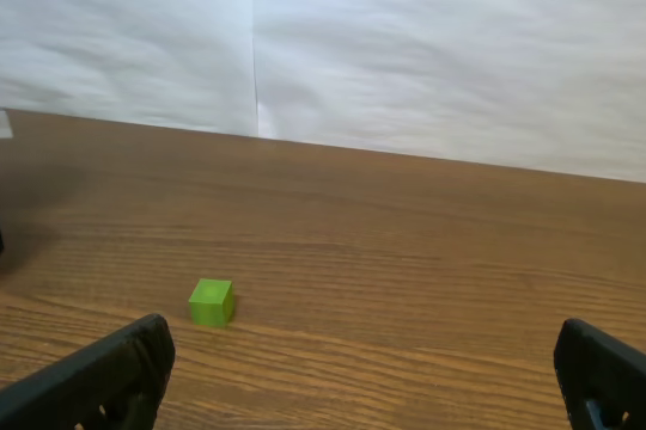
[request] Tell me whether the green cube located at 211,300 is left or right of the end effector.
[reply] The green cube located at 211,300? left.
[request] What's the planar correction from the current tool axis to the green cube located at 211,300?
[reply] The gripper should go 122 mm left and 128 mm down.
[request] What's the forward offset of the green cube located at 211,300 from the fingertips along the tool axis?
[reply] About 164 mm along the axis.
